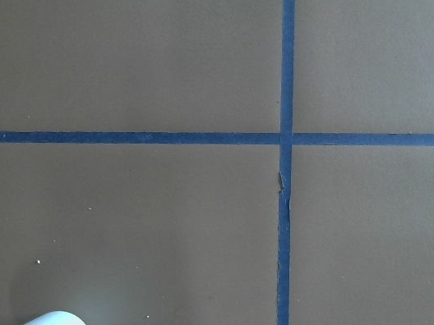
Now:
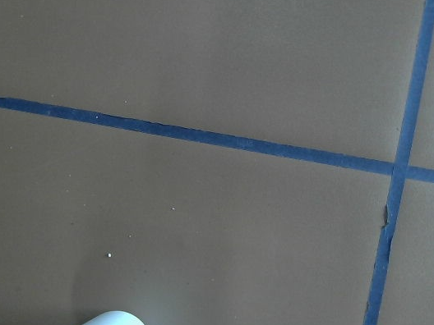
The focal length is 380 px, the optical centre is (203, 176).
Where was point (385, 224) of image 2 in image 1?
[281, 189]
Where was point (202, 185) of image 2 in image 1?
[113, 182]
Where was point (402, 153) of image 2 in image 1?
[285, 122]
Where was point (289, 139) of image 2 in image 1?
[184, 127]
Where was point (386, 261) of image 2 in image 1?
[288, 222]
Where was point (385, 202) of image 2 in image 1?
[277, 169]
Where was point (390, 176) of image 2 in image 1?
[278, 145]
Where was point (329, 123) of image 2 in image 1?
[216, 107]
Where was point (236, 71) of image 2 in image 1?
[125, 73]
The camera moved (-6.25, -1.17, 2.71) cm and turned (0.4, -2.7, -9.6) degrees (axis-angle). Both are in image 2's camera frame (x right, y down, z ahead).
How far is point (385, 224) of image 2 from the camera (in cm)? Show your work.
In image 1: (281, 189)
Lens distortion: small
Corrected for the turn = (281, 189) rotated by (-0.4, 2.7, 9.6) degrees = (296, 206)
Shift in x = 296 − 385 = -89 px
Pixels from centre = 296 − 203 = 93 px
Depth = (focal length × move right − pixels from centre × move ahead) / shift = (380 × (-6.25) − 93 × 2.71) / (-89) = (-2375 − 252.03) / (-89) = -2627.03 / (-89) = 29.5 cm
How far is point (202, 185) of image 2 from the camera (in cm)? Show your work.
In image 1: (113, 182)
Lens distortion: small
Corrected for the turn = (113, 182) rotated by (-0.4, 2.7, 9.6) degrees = (132, 171)
Shift in x = 132 − 202 = -70 px
Pixels from centre = 132 − 203 = -71 px
Depth = (focal length × move right − pixels from centre × move ahead) / shift = (380 × (-6.25) − (-71) × 2.71) / (-70) = (-2375 − (-192.41)) / (-70) = -2182.59 / (-70) = 31.2 cm
